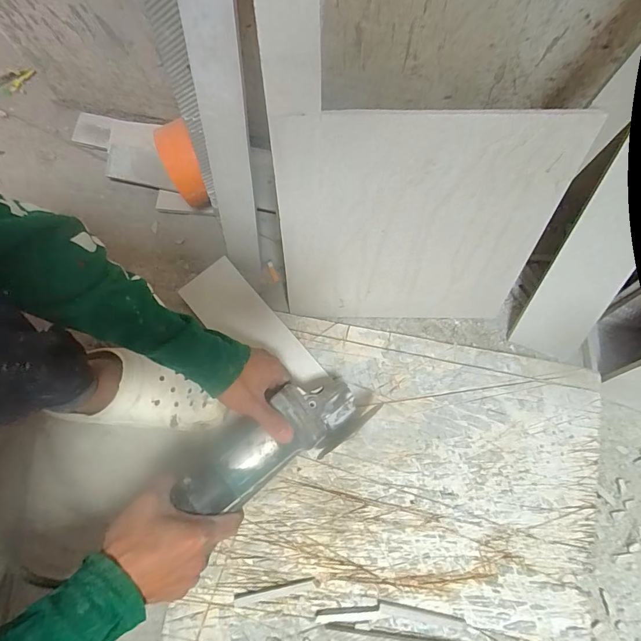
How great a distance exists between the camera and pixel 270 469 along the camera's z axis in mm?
415

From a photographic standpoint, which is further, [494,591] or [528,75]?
[494,591]

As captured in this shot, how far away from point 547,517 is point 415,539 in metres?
0.16

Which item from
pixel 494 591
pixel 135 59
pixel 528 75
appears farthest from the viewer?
pixel 135 59

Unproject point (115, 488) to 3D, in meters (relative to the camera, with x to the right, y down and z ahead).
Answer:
(-0.282, 0.231, 0.530)

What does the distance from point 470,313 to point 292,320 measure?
256mm

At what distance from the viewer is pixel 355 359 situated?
0.53m

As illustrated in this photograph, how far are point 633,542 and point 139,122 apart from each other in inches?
36.38

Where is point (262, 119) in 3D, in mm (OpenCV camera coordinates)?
(-85, -294, 562)

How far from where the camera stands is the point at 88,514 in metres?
0.52

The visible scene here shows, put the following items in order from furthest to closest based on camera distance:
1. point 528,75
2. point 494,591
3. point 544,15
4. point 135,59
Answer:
point 135,59, point 494,591, point 528,75, point 544,15

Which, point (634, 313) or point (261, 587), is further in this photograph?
point (634, 313)

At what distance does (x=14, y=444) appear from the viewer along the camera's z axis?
1.769ft

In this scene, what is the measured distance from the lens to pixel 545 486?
0.47 meters

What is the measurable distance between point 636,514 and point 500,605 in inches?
8.81

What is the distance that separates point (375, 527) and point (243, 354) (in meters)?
0.27

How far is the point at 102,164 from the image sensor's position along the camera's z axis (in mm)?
619

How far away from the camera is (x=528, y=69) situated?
0.41m

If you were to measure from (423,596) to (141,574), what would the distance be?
0.32m

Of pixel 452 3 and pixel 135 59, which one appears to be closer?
pixel 452 3

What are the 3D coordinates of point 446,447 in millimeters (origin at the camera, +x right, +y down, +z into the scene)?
(162, 163, 495)

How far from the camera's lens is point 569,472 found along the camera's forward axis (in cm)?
47.8

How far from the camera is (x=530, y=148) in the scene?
363 millimetres
